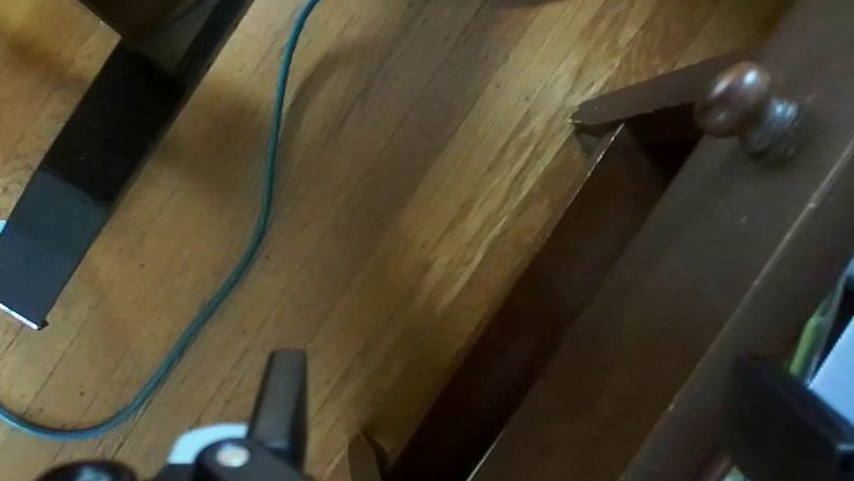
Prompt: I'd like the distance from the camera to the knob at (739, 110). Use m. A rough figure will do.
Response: about 0.26 meters

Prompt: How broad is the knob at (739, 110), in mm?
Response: about 31 millimeters

